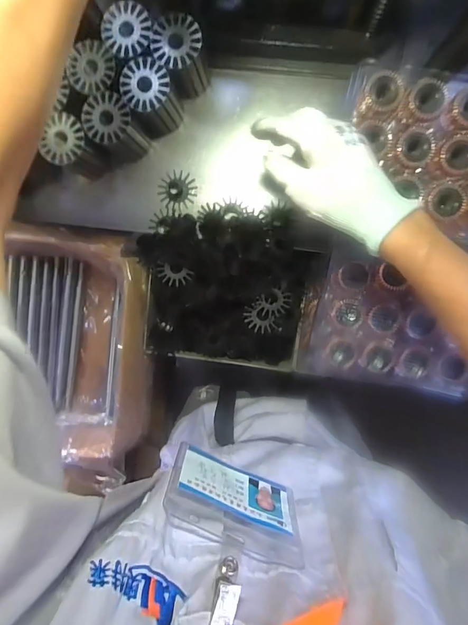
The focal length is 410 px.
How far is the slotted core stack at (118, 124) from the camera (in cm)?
47.1
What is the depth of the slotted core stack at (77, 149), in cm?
47.5
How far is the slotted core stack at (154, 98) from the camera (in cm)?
46.3
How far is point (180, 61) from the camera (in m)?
0.43
